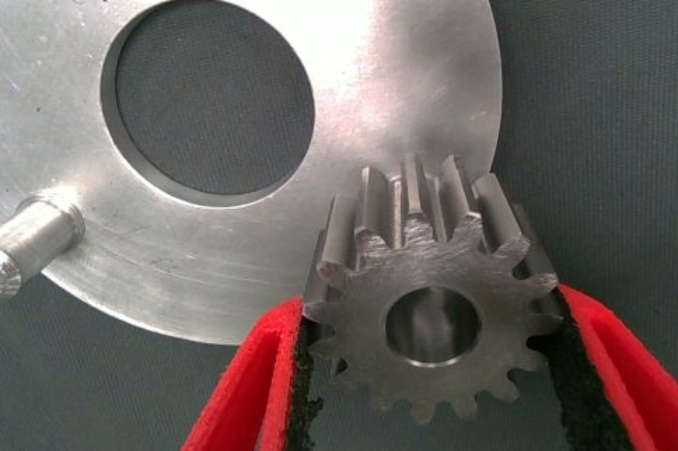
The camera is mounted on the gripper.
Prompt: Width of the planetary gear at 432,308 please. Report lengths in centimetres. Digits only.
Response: 3.7

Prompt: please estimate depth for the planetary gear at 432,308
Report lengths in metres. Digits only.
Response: 0.092

